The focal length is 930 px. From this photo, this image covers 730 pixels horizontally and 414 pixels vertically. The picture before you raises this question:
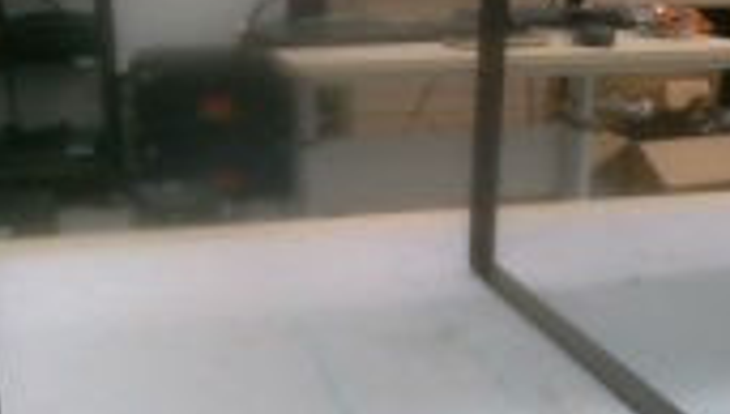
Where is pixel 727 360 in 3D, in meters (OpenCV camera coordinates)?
(0.123, 0.052, 0.313)

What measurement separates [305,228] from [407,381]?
0.552 feet

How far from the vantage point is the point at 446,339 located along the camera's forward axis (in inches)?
12.96

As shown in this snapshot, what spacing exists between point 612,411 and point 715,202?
25.8 cm

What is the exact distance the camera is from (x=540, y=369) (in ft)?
1.008

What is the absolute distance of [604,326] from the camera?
34.2 centimetres

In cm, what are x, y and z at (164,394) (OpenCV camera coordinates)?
(-6.3, 5.9, 28.8)

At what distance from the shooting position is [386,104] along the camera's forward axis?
1.922m

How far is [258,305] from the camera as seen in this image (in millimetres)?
357

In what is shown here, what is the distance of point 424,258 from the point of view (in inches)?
16.24

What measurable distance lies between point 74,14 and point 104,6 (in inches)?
3.80

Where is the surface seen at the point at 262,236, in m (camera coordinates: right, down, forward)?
(-0.049, 0.014, 0.438)

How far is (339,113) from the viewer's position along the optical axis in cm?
190.4

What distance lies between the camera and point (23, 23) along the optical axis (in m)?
2.803

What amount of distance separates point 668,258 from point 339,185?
147.1 centimetres

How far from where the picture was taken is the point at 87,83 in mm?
3008
